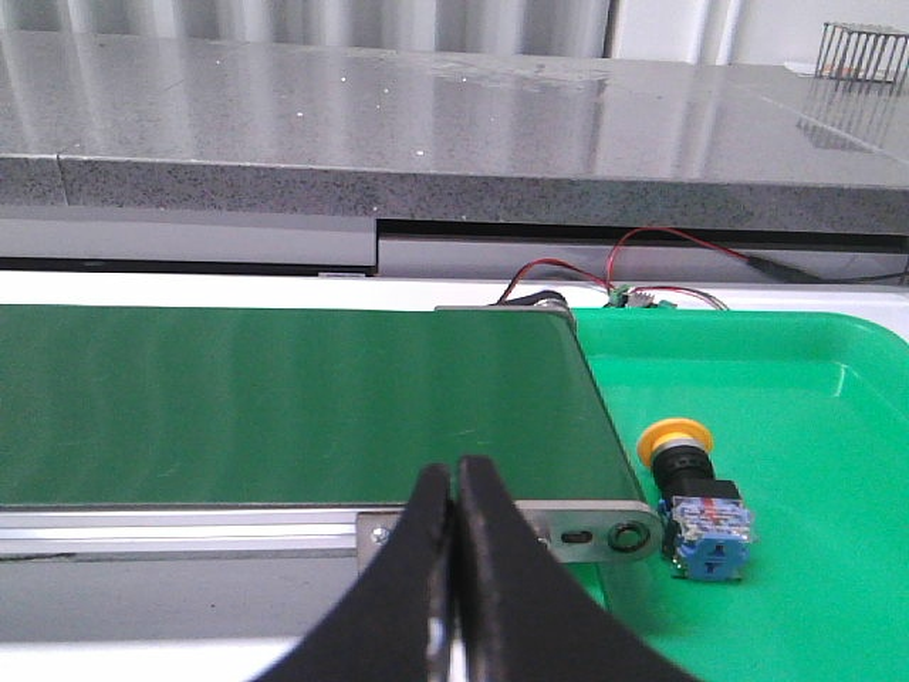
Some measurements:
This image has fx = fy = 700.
How far do the fingertips need to slide left or right to match up with the button near (690,493)? Answer in millimetres. No need to be exact. Use signs: + is right.
105
Along the gripper's forward direction, how far do the fingertips have left to the green tray near (825,425)? Answer in millimetres. No need to be exact.
275
Does reaching the green conveyor belt near (284,405) mean moving the hand left or right?
left
What is the remaining forward travel for the fingers to reach the green conveyor belt near (284,405)? Answer in millimetres. No need to be exact.
173
How far is the button near (690,493) in front of your fingers, counting only the direction they point? Answer in millimetres. No need to be exact.
175
The green tray near (825,425) — left of the gripper or not? Return a boolean.
false
